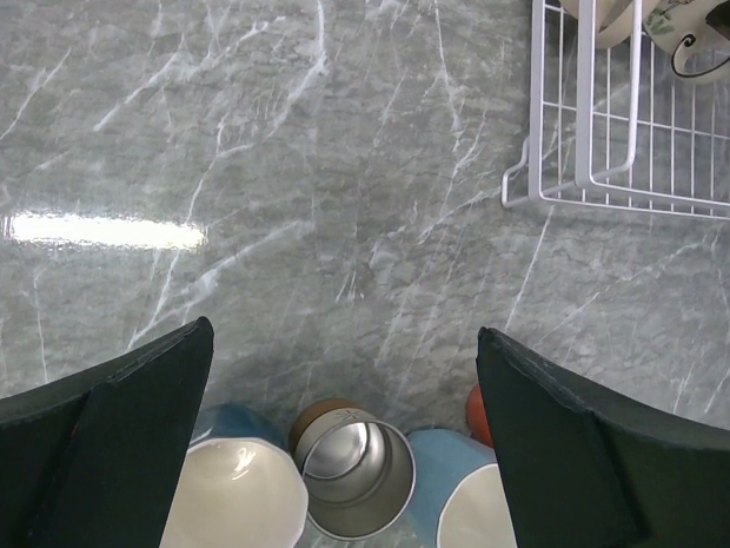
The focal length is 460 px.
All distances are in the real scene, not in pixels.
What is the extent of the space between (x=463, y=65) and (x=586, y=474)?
410mm

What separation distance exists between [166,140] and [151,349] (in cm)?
26.6

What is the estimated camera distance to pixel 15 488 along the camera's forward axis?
0.215 ft

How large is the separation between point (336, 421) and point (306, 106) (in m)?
0.243

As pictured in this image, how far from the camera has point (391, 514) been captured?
0.300m

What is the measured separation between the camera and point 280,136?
1.191 feet

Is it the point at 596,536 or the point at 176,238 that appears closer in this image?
the point at 596,536

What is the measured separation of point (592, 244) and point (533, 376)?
407 millimetres

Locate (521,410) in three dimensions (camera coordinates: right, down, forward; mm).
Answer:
(37, 32, 108)

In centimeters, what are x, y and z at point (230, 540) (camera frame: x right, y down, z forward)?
(-7.1, 14.1, 23.9)

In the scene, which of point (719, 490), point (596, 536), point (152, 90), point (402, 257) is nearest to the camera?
point (719, 490)

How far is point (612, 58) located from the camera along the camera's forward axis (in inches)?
18.59

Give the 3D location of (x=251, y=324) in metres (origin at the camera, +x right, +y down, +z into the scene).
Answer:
(-0.087, 0.039, 0.351)

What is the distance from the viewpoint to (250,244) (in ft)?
1.158

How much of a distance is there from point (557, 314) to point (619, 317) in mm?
78

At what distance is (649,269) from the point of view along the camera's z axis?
1.574 feet

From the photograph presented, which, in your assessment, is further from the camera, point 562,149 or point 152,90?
point 562,149

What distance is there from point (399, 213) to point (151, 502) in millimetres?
315

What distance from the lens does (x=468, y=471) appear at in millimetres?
283

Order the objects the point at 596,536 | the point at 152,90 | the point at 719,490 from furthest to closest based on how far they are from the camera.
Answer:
the point at 152,90, the point at 596,536, the point at 719,490

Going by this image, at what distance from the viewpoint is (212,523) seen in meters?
0.237

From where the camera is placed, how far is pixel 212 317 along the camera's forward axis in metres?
0.343

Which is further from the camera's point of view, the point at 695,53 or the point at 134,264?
the point at 695,53
